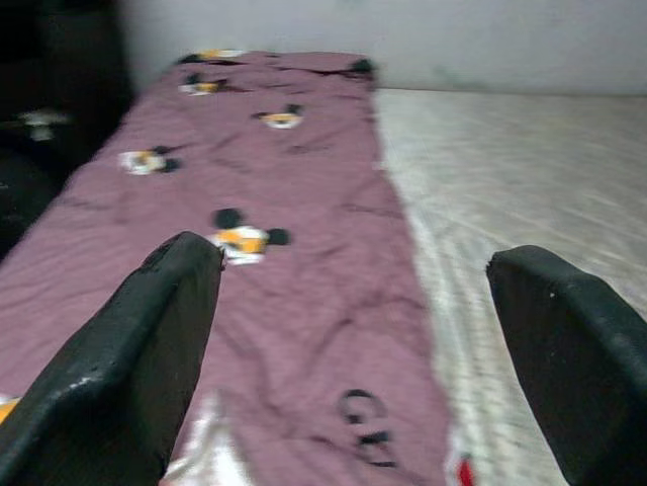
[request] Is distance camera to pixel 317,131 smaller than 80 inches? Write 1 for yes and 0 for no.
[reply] 1
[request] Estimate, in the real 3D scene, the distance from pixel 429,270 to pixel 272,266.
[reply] 9.6 inches
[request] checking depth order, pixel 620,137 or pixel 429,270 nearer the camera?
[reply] pixel 429,270
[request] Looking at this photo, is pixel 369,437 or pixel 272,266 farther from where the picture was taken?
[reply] pixel 272,266
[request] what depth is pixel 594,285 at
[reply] 2.9 inches
